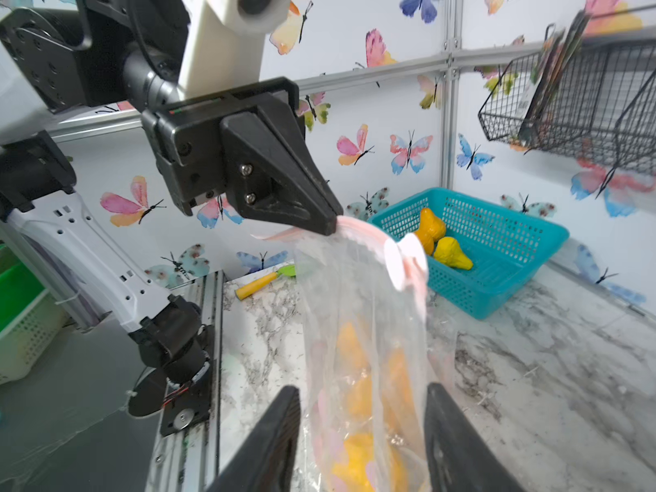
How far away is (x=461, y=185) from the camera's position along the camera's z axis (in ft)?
2.695

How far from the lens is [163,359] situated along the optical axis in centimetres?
45.8

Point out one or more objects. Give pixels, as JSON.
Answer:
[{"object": "white slider", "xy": [401, 264]}]

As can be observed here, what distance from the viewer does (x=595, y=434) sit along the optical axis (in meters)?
0.321

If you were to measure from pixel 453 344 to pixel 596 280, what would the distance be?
0.359 m

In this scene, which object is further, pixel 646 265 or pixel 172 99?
pixel 646 265

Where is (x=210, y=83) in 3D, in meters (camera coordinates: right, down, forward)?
(-0.062, -0.083, 0.156)

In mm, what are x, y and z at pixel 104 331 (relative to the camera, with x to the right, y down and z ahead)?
(-501, 180, 678)

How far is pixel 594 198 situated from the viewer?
0.485 meters

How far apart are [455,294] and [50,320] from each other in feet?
2.911

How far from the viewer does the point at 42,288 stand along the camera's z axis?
670 mm

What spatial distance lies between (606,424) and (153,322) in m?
0.634

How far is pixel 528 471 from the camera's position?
311mm

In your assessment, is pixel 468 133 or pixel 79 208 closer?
pixel 79 208

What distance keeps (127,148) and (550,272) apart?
0.936 metres

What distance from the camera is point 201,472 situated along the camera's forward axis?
0.399 meters

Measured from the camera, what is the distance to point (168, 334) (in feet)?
1.442

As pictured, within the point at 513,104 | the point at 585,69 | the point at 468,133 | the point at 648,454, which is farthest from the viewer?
the point at 468,133
